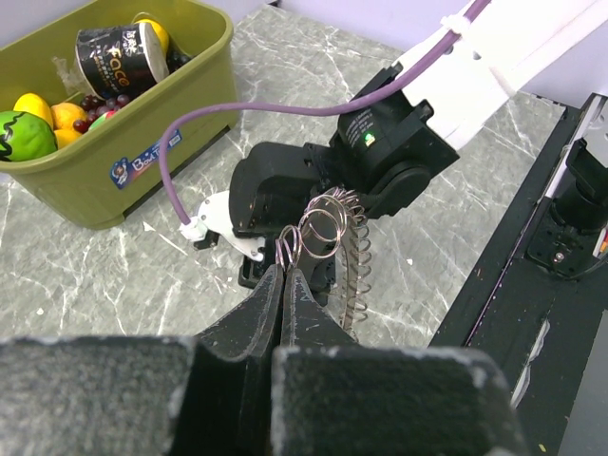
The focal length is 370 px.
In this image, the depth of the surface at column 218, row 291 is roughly 49.6 centimeters.
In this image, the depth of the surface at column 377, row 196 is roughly 27.5 centimeters.
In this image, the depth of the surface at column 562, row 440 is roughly 37.8 centimeters.
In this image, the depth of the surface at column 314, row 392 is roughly 3.1 centimeters.
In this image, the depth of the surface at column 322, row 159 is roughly 29.4 centimeters.
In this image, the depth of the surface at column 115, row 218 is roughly 55.1 centimeters.
